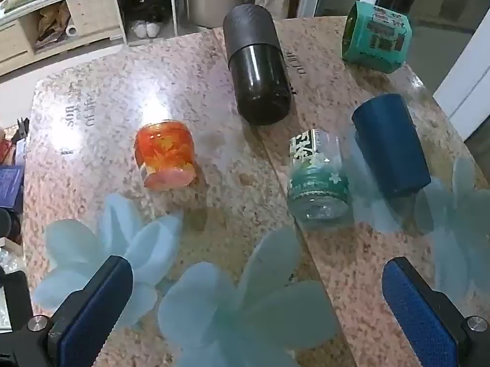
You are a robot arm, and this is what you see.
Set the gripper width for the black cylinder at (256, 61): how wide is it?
A grasp on the black cylinder at (256, 61) requires a jaw opening of about 6.8 cm.
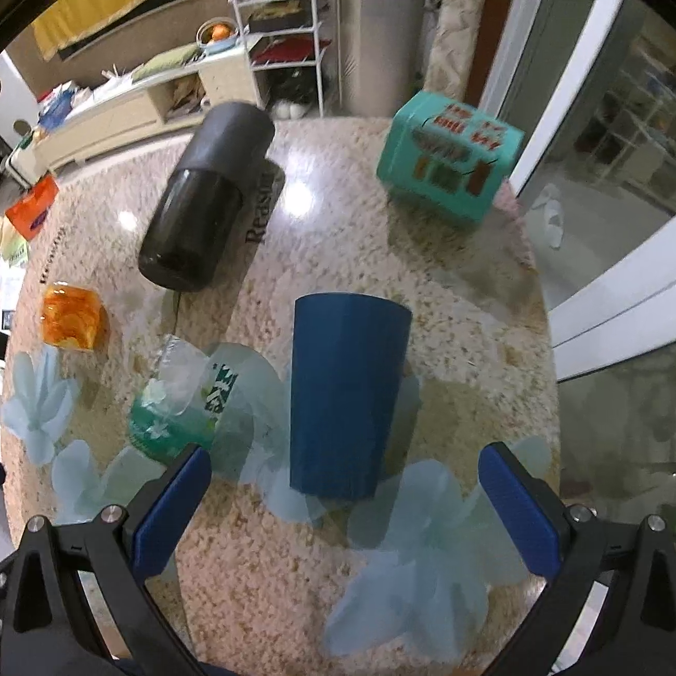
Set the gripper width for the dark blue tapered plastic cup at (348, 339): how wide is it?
A grasp on the dark blue tapered plastic cup at (348, 339) requires a jaw opening of about 6.1 cm.
